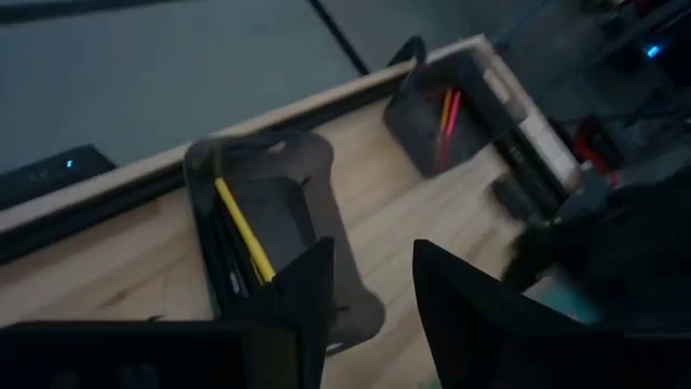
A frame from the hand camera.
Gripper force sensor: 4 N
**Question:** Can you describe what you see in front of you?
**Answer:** I see a light wooden surface with two dark containers on it, each holding thin, pen-like items. The nearer container has a bright yellow one, and the farther one has a pink and an orange one. Two dark gripper fingers are at the bottom of my view, and the background is dim with a few small blue lights.

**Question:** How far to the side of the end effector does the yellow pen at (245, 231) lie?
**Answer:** left 10.8 cm

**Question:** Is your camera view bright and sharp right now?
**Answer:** No, the view is dim and somewhat blurry.

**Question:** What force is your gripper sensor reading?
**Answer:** My gripper force sensor is reading 4 N.

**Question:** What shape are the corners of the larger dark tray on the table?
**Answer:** The corners of the larger dark tray are rounded.

